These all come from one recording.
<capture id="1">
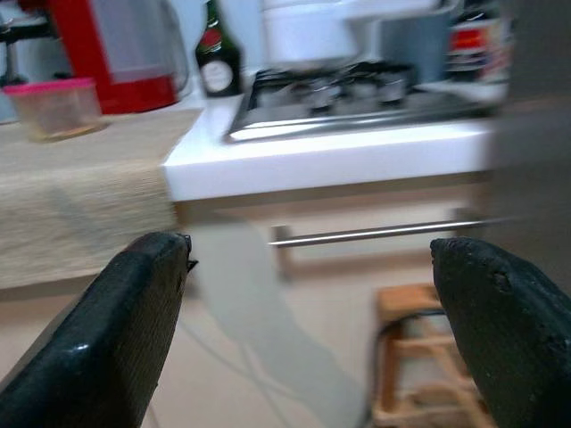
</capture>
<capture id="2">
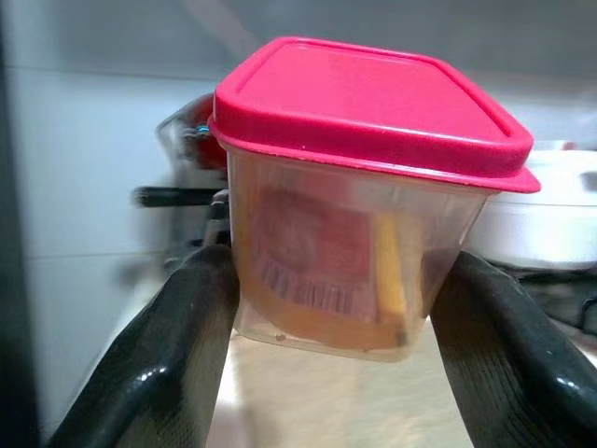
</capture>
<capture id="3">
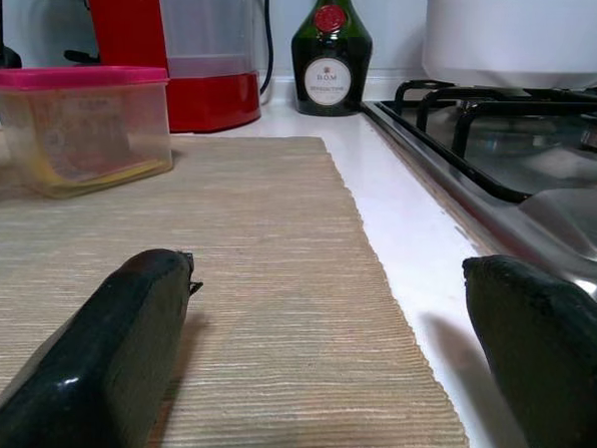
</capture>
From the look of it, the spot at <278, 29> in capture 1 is 0.582 metres from the camera.
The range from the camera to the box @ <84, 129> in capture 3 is 0.230 metres.
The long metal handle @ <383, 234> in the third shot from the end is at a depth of 0.340 metres.
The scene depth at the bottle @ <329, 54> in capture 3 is 0.475 metres.
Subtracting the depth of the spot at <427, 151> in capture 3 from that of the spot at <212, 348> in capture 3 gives -0.176 metres.
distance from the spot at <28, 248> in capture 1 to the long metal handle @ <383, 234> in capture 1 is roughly 0.322 metres
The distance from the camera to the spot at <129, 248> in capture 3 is 0.169 metres.
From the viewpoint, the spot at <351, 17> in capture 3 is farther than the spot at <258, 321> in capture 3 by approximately 0.350 metres.
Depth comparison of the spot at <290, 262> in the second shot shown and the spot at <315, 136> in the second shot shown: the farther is the spot at <290, 262> in the second shot shown.
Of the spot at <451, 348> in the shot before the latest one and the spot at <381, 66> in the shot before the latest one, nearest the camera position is the spot at <451, 348> in the shot before the latest one.
